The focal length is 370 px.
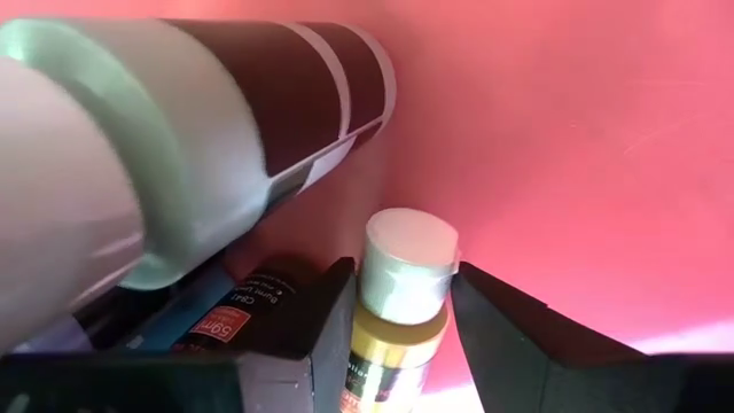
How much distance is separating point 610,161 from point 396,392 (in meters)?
0.086

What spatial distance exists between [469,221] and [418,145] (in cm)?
2.8

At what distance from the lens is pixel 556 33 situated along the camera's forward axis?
0.085 meters

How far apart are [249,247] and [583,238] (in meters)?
0.115

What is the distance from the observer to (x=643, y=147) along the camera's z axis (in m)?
0.089

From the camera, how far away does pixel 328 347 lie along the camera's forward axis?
7.0 centimetres

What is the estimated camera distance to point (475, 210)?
0.109 m

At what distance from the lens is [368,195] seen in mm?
119

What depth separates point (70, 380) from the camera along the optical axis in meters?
0.036

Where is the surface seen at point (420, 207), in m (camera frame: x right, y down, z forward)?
(0.015, -0.001, 0.115)

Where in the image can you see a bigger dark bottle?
[208, 138]

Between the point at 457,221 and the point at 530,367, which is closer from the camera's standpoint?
the point at 530,367

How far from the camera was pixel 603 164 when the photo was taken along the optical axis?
93 millimetres

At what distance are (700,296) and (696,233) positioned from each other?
19 millimetres

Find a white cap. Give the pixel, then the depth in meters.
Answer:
(404, 281), 0.093 meters

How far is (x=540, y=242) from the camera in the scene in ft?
0.349

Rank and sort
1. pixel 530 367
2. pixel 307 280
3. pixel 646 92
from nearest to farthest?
pixel 530 367 → pixel 646 92 → pixel 307 280

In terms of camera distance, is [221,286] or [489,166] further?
[221,286]

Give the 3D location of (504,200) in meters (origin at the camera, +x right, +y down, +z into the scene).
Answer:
(0.038, -0.003, 0.105)
